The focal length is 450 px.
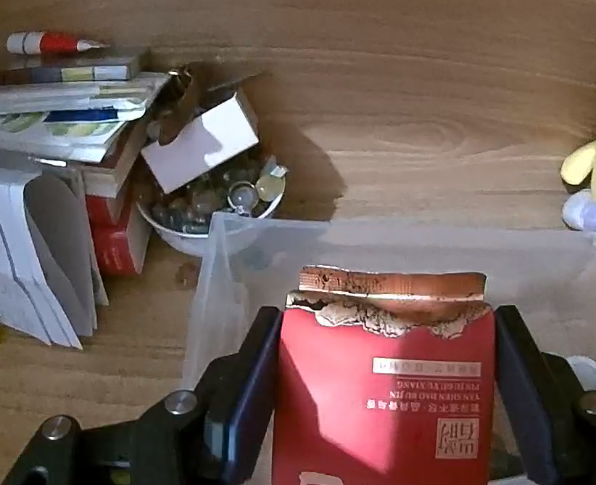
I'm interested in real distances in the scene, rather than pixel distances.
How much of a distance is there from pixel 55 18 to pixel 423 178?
0.346 m

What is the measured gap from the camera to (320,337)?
0.354 ft

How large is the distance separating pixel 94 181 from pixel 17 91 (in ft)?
0.261

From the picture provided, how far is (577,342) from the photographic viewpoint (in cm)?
27.5

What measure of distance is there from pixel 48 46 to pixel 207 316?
23.3cm

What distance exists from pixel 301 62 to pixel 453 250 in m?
0.176

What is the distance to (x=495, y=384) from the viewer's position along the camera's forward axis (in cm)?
9.8

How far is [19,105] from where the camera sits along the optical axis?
0.718ft

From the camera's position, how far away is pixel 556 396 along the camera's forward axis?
7.4cm

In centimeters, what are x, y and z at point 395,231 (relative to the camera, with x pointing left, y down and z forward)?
(-5.7, -0.6, 25.6)

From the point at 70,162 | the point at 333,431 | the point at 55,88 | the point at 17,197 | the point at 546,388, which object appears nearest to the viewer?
the point at 546,388

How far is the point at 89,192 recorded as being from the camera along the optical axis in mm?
253

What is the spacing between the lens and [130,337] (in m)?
0.284

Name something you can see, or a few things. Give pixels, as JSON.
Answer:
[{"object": "clear plastic bin", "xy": [217, 287]}]

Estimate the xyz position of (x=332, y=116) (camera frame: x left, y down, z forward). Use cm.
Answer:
(-2.6, -10.1, 34.7)

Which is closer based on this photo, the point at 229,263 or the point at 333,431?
the point at 333,431

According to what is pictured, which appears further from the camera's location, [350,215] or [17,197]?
[350,215]

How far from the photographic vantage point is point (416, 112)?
1.140 feet
